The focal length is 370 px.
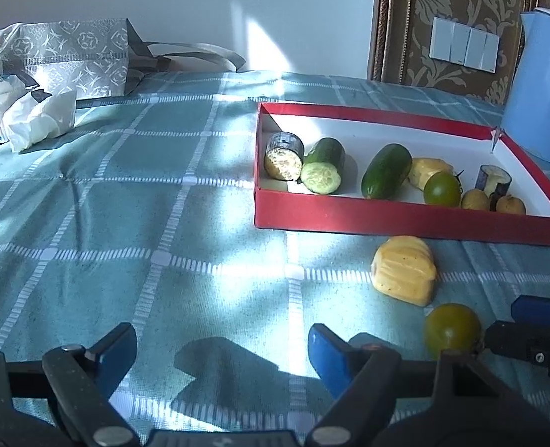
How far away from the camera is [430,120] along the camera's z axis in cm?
41.3

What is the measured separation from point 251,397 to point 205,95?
0.418 m

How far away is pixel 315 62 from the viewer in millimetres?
765

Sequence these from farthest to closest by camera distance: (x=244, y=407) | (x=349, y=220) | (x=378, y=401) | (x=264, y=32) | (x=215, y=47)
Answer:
1. (x=264, y=32)
2. (x=215, y=47)
3. (x=349, y=220)
4. (x=244, y=407)
5. (x=378, y=401)

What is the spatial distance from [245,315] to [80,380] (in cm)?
14.2

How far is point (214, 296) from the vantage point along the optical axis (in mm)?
220

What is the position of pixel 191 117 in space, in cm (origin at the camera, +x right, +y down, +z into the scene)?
(-10.1, -13.2, 43.8)

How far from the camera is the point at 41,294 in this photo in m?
0.206

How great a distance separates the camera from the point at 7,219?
262mm

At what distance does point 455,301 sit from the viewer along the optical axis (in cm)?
23.2

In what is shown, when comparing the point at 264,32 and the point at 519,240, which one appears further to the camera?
the point at 264,32

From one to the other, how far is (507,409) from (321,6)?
794 millimetres

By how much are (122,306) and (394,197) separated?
24.0cm

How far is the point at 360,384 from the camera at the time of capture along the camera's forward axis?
0.080 meters

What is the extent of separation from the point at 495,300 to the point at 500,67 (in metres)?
0.705

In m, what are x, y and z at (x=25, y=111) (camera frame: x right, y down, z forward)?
(-0.271, -0.129, 0.330)

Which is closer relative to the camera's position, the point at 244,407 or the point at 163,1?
the point at 244,407

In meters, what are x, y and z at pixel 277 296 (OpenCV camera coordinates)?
(0.002, 0.044, 0.227)

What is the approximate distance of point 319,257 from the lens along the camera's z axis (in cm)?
25.8

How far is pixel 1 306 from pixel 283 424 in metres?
0.191

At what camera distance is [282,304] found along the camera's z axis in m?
0.221

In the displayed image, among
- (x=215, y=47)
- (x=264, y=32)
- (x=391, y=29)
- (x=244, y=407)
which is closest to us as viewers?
(x=244, y=407)
